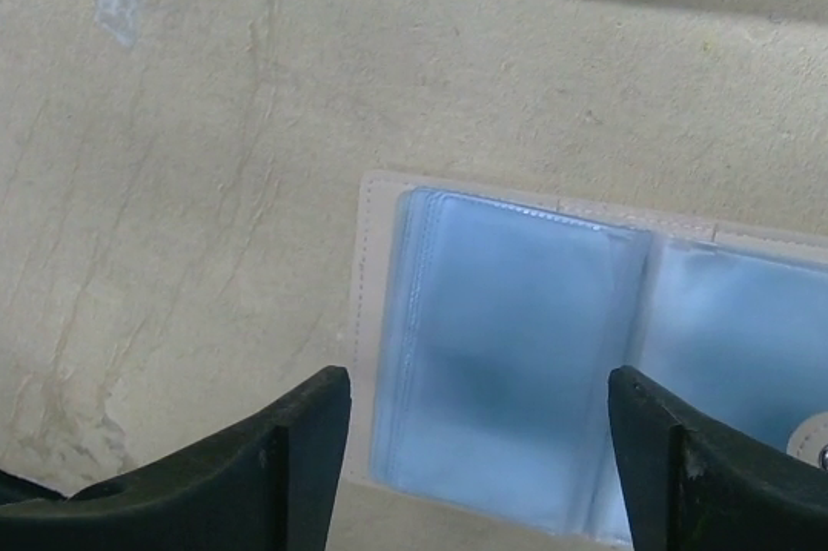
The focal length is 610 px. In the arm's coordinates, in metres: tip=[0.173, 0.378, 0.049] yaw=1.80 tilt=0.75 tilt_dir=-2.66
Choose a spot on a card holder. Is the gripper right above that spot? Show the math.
Card holder: at (596, 355)
Where the gripper would land: (505, 349)
Error right in the image ≈ 0.027 m
Error up in the image ≈ -0.001 m
Image right, in the arm's axes = (cos(yaw), sin(yaw)) = (cos(1.80), sin(1.80)) = (-0.227, 0.974)
Image up, in the arm's axes = (-sin(yaw), cos(yaw)) = (-0.974, -0.227)
Move = error right × image right + error up × image up = 0.027 × (-0.227, 0.974) + (-0.001) × (-0.974, -0.227) = (-0.005, 0.027) m
Target = tip + move = (0.173, 0.378) + (-0.005, 0.027) = (0.168, 0.405) m
Distance to move = √((-0.005)² + 0.027²) = 0.027 m
Lined up (within 0.02 m)? 0.027 ≥ 0.02, so no
